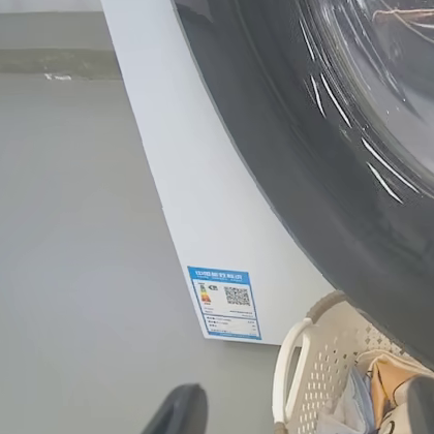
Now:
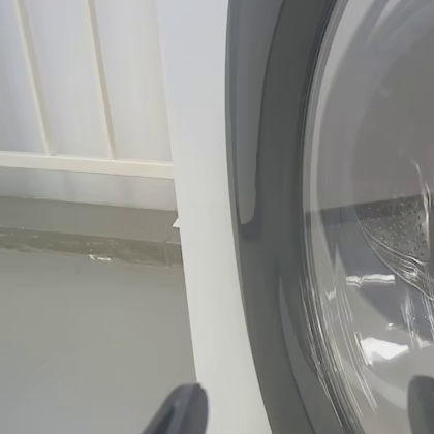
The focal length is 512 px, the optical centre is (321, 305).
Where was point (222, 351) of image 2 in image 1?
[179, 152]
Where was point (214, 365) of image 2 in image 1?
[173, 171]
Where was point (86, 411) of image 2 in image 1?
[60, 247]
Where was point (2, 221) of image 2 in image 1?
out of view
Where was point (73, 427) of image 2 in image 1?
[49, 264]
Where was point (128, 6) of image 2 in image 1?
out of view
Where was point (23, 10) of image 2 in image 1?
out of view
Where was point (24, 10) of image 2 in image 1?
out of view
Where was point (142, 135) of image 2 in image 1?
out of view
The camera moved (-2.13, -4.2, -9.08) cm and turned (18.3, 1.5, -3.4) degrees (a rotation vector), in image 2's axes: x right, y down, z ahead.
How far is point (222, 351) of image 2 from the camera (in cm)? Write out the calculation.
In image 1: (179, 152)
Lens distortion: small
Corrected for the turn = (179, 152) rotated by (-18.3, -1.5, 3.4) degrees = (175, 311)
Disparity in x = 175 - 222 = -47 px
Pixels from centre = 175 - 321 = -146 px
Depth = (focal length · move right - pixels from centre · move ahead) / disparity = (512 · (-2.13) - (-146) · (-9.08)) / (-47) = (-1090.56 - 1325.68) / (-47) = -2416.24 / (-47) = 51.4 cm
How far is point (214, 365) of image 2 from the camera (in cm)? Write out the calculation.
In image 1: (173, 171)
Lens distortion: small
Corrected for the turn = (173, 171) rotated by (-18.3, -1.5, 3.4) degrees = (167, 328)
Disparity in x = 167 - 214 = -47 px
Pixels from centre = 167 - 321 = -154 px
Depth = (focal length · move right - pixels from centre · move ahead) / disparity = (512 · (-2.13) - (-154) · (-9.08)) / (-47) = (-1090.56 - 1398.32) / (-47) = -2488.88 / (-47) = 53.0 cm
